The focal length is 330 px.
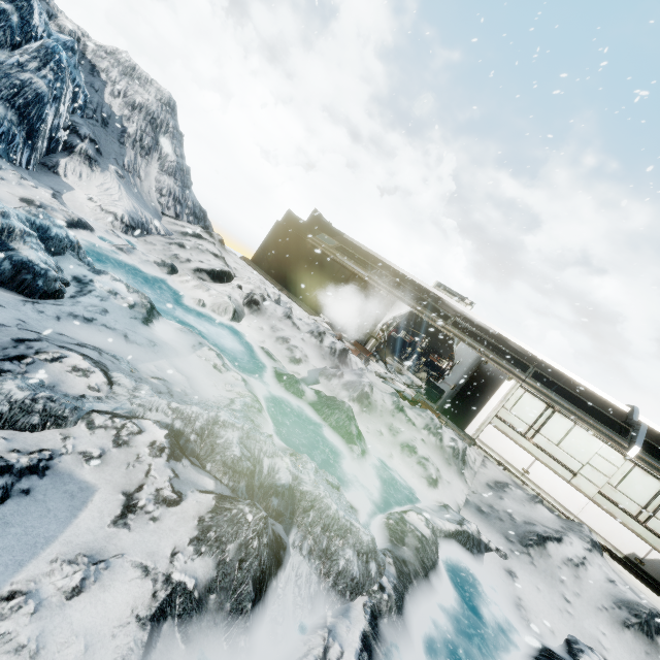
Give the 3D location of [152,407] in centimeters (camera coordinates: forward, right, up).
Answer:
(392, -212, -93)

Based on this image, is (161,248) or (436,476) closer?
(436,476)

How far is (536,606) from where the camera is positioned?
248 inches

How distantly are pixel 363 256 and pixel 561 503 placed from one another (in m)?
13.7

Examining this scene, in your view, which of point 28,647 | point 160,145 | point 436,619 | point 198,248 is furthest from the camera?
point 160,145

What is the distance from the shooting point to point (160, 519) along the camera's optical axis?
2.86 meters

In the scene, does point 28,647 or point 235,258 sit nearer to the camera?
point 28,647

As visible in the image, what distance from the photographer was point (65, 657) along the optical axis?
1.99 meters

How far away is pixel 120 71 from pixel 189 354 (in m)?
16.4

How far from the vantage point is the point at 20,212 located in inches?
220

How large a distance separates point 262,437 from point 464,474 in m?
7.54

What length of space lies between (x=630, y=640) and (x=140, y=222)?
17.2 m

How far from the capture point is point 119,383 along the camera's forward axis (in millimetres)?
4062

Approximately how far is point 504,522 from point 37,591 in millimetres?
9314

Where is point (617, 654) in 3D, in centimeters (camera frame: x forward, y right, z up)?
(621, 540, -610)

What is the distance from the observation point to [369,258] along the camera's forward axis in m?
18.4

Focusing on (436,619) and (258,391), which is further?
(258,391)

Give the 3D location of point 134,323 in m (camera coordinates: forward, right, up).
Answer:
(6.06, -3.59, 0.12)

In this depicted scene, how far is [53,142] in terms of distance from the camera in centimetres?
1120

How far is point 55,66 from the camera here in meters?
11.3

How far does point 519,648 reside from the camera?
5152 mm

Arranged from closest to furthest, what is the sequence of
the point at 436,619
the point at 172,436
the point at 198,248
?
the point at 172,436, the point at 436,619, the point at 198,248

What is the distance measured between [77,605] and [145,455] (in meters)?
1.23
